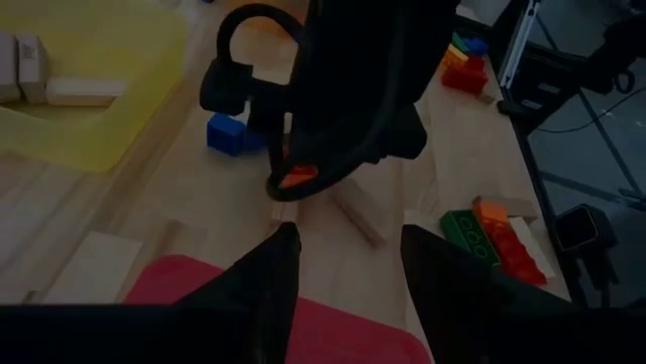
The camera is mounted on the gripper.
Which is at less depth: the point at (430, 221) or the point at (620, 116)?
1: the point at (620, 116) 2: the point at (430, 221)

2: the point at (430, 221)

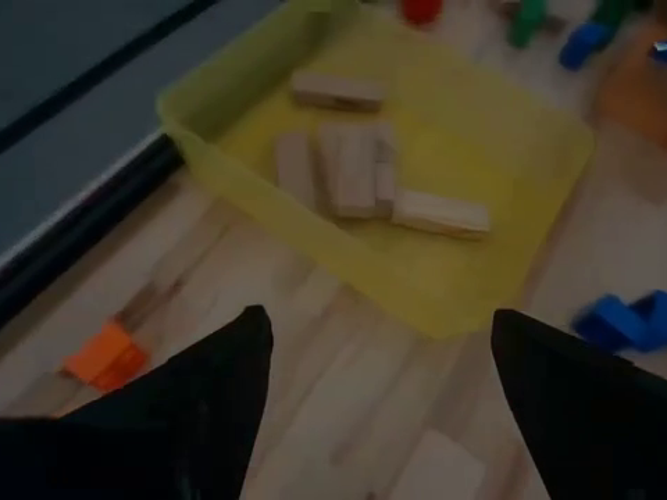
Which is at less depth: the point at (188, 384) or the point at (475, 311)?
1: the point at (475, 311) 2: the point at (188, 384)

2: the point at (188, 384)

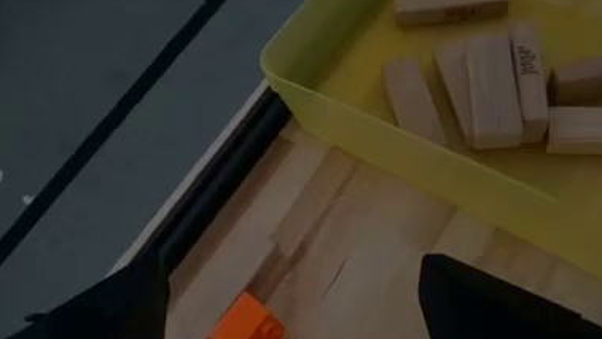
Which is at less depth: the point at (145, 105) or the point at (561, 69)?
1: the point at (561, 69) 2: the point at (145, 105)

1: the point at (561, 69)

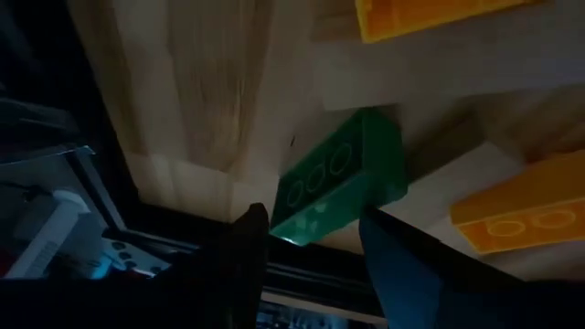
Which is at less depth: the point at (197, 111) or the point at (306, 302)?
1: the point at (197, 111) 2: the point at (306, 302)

1: the point at (197, 111)

